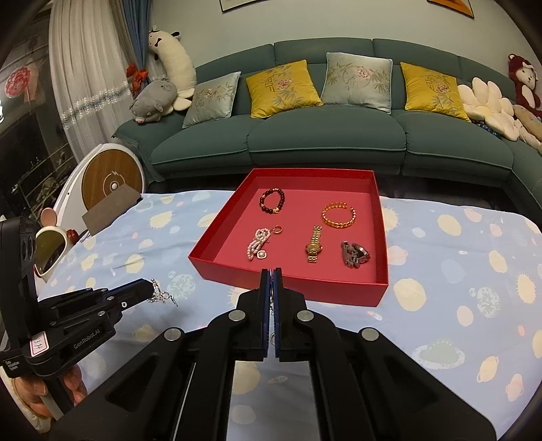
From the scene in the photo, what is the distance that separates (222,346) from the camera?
0.060 meters

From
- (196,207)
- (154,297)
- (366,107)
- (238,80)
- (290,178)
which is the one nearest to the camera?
(154,297)

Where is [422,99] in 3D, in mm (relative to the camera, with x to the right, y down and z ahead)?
(832, -663, 773)

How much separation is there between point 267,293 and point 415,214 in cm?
32.2

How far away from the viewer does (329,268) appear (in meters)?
0.262

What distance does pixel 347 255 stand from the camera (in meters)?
0.261

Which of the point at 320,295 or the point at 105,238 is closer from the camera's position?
the point at 320,295

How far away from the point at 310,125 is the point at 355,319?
0.831m

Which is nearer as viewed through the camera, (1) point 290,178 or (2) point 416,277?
(2) point 416,277

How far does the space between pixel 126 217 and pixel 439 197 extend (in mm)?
1370

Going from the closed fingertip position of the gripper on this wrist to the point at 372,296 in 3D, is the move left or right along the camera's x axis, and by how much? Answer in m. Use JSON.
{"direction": "right", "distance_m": 0.106}

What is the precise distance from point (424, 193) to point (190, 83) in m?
1.918

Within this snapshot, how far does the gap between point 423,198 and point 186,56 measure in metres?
2.116

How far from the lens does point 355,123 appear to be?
30.46 inches

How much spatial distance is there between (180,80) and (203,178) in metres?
0.939

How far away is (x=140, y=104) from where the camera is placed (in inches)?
39.16

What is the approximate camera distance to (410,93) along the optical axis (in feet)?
2.714

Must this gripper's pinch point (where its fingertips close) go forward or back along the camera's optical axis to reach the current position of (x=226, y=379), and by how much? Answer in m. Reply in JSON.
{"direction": "back", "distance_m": 0.081}

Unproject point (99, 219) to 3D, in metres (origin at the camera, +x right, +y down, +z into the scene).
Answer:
(-0.521, -0.001, 0.472)

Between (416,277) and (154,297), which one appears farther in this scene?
(416,277)

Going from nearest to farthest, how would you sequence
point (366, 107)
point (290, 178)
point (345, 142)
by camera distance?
point (290, 178) < point (345, 142) < point (366, 107)

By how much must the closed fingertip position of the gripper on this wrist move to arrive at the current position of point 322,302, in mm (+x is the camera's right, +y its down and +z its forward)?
(58, 58, 95)

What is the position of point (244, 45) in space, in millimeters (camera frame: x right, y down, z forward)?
(-207, -1368, 1201)

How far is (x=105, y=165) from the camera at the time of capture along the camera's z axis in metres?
0.887

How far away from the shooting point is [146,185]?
121.2cm

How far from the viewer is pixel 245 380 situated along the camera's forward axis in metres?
0.167

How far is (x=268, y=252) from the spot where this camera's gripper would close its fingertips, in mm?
176
